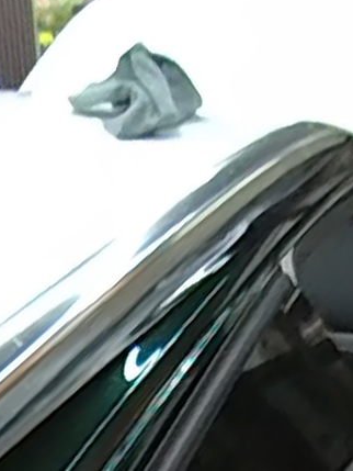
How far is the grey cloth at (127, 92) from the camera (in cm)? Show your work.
Opposite edges: (104, 129), (181, 68)
Real size ≈ 11.7 cm
Size in the image = sqrt((181 - 104)^2 + (129 - 68)^2) = 98 px
Focal length ≈ 860 px
Distance from the camera = focal length * real size / size in the image = 860 * 11.7 / 98 = 102.7 cm
